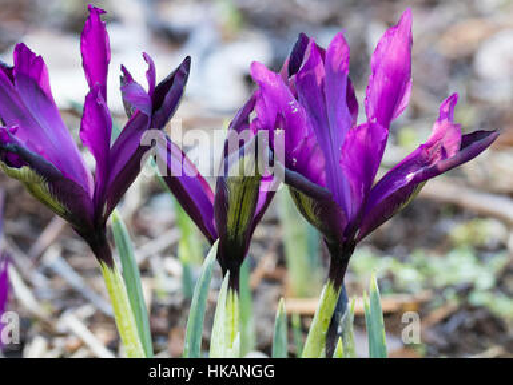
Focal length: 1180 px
The green flower stem at (123, 312) has a depth from the camera of 0.348m.
The vector from the green flower stem at (123, 312) to the purple iris flower at (350, 145) has a length of 0.086m.
The green flower stem at (123, 312) measures 0.005m across.
The real-world width of the purple iris flower at (350, 145) is close to 0.055m.
The purple iris flower at (350, 145) lies at roughly 0.316m from the camera.
